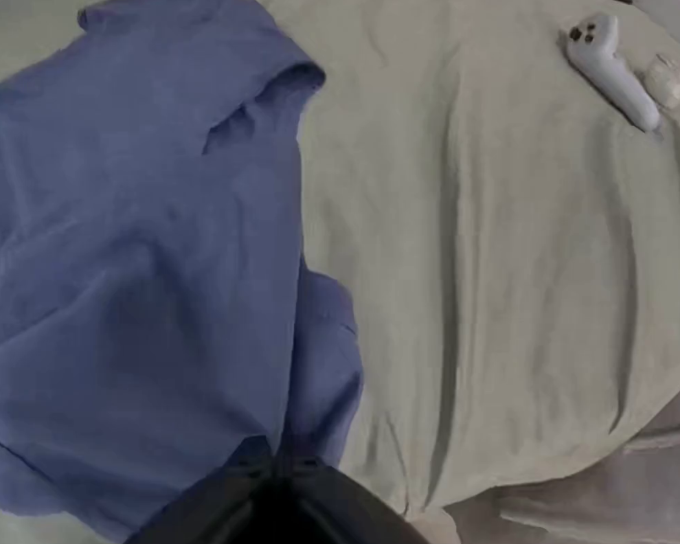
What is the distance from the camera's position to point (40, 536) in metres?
0.123

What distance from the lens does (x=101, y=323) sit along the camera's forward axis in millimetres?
159

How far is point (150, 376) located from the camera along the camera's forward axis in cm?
15.6

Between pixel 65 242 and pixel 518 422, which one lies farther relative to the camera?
pixel 65 242

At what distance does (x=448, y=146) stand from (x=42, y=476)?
0.934 ft

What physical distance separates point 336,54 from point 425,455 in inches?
11.07

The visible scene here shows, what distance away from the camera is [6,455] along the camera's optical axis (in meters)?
0.124

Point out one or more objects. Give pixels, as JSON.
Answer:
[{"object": "white controller", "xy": [606, 77]}]

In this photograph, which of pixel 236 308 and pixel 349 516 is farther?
pixel 236 308

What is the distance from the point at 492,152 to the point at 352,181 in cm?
9.5

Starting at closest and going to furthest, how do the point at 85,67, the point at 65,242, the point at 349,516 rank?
the point at 349,516 < the point at 65,242 < the point at 85,67

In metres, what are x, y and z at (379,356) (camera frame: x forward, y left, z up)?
(0.168, -0.018, -0.037)

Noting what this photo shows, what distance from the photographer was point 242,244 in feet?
0.618

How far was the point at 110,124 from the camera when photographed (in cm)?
23.7

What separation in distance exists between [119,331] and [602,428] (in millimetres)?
235

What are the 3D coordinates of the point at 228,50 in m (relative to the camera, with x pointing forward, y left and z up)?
(0.274, 0.084, 0.181)

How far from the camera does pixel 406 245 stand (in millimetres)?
197

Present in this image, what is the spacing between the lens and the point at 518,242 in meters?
0.200
